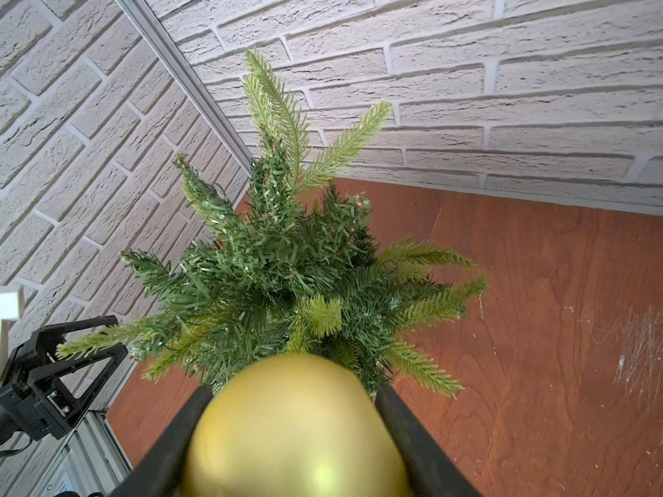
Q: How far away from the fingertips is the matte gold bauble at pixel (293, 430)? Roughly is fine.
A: about 3 centimeters
